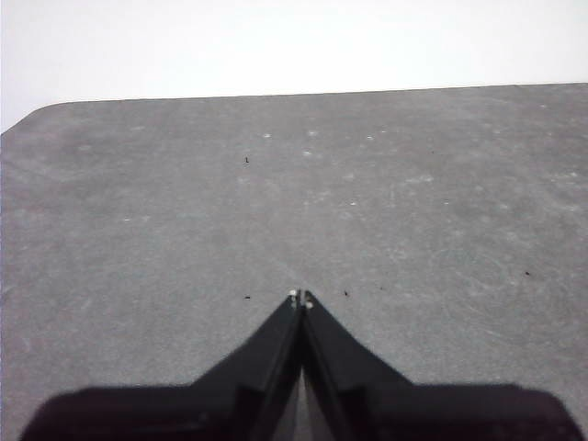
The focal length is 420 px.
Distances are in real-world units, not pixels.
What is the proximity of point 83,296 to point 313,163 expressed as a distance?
28.9 cm

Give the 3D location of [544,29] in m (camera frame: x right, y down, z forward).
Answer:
(0.420, -0.331, 0.722)

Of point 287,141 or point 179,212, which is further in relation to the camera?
point 287,141

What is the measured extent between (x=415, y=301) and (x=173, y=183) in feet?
0.958

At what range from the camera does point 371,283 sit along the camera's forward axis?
319 millimetres

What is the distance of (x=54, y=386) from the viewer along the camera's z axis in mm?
246

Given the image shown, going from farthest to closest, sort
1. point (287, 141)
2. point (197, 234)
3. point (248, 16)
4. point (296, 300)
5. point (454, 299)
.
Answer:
point (248, 16) → point (287, 141) → point (197, 234) → point (454, 299) → point (296, 300)

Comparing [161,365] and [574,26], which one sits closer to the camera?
[161,365]

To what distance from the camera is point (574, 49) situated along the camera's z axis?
2.442 feet

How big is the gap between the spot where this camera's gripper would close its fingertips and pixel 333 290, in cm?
18.3

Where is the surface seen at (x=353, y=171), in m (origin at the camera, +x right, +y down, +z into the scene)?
(0.061, -0.058, 0.484)

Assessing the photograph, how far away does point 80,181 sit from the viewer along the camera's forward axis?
1.532 ft

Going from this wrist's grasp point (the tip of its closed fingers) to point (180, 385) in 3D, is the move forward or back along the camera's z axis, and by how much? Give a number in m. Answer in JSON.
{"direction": "forward", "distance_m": 0.113}

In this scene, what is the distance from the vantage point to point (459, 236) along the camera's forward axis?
0.371 meters

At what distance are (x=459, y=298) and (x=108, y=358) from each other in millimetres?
242

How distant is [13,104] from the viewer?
70.8cm

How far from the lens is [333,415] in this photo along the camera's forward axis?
79mm

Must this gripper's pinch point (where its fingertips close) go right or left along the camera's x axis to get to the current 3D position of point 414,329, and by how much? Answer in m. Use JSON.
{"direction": "right", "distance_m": 0.076}

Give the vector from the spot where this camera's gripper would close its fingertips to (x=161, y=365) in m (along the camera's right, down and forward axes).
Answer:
(-0.086, 0.062, 0.125)

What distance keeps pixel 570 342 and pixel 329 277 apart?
0.165 m

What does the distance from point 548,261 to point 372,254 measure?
5.59 inches

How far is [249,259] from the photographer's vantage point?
13.61 inches

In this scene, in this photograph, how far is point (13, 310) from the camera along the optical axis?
29.8 cm

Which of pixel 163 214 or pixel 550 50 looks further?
pixel 550 50

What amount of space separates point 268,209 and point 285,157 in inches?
4.90

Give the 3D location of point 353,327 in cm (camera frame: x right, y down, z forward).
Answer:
(3.5, 7.2, 28.2)

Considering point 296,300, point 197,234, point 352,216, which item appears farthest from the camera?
point 352,216
